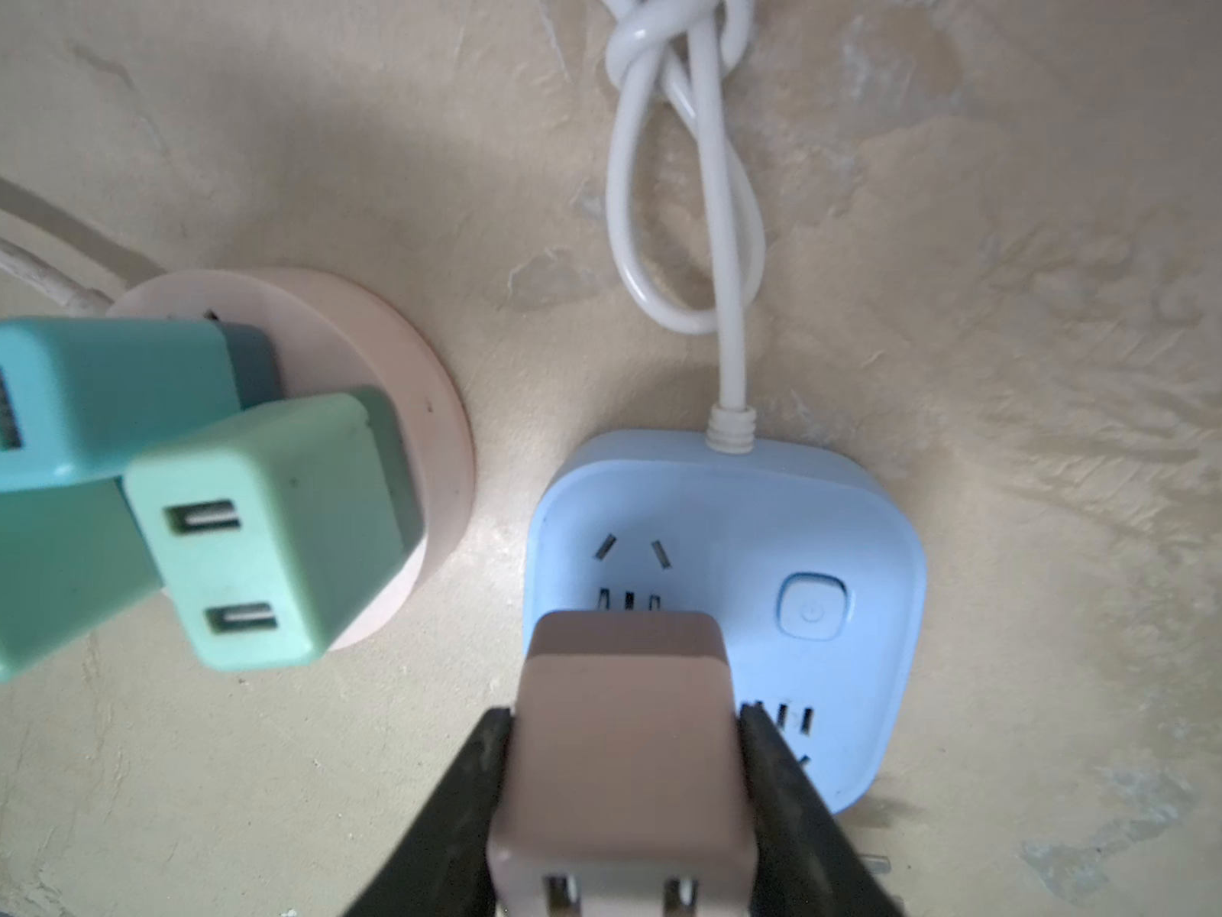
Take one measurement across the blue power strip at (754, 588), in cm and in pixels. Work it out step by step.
Physical size ≈ 9.6 cm
Endpoints: (554, 482), (908, 671)
Size in the image = √((908 − 554)² + (671 − 482)²) = 401 px
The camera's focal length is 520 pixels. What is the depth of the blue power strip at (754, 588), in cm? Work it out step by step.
Depth = focal length × physical size ÷ size in the image = 520 × 9.6 ÷ 401 = 12.4 cm
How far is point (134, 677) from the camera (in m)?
0.205
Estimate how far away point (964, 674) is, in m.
0.158
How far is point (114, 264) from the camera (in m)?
0.153
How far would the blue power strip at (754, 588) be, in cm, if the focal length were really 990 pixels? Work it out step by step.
Depth = focal length × physical size ÷ size in the image = 990 × 9.6 ÷ 401 = 23.7 cm
